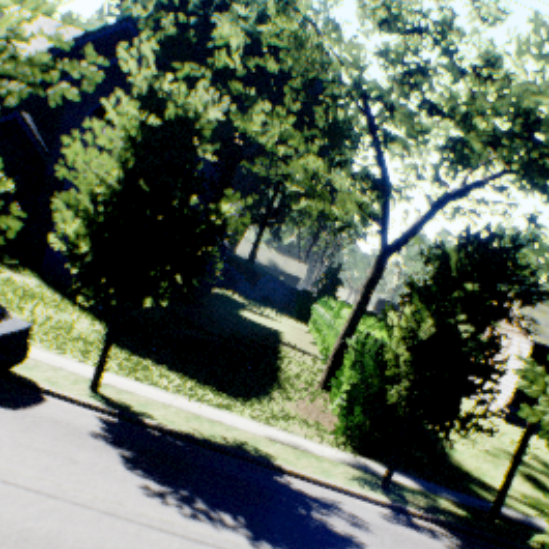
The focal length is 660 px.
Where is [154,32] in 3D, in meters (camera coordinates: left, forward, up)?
(12.25, 75.46, 24.31)

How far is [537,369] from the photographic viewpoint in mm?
4763

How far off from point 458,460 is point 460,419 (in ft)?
21.7

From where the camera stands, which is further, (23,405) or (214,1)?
(214,1)

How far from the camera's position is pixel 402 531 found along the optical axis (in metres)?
12.4

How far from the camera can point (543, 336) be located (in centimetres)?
3194

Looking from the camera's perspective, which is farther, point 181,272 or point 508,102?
point 508,102

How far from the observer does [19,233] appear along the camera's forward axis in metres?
30.1

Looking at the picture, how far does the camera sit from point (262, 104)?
21731 mm

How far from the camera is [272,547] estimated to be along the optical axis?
31.5 ft

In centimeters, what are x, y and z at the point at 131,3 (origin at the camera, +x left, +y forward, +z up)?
(1455, 7577, 2716)

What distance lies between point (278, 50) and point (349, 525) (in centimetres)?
6615

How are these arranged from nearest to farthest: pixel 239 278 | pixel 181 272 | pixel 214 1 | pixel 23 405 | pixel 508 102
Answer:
pixel 23 405 → pixel 181 272 → pixel 508 102 → pixel 239 278 → pixel 214 1

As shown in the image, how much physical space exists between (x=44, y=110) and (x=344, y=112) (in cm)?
1677

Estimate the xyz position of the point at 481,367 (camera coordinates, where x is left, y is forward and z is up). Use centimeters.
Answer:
(-458, 1422, -211)

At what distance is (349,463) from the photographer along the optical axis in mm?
16078

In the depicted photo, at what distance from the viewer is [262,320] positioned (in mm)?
41688

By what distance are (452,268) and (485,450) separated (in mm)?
10642

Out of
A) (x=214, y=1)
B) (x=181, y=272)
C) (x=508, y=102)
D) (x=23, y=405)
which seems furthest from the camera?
(x=214, y=1)

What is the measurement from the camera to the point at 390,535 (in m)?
11.9

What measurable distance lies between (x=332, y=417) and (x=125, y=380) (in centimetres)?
697

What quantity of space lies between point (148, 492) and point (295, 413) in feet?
33.2
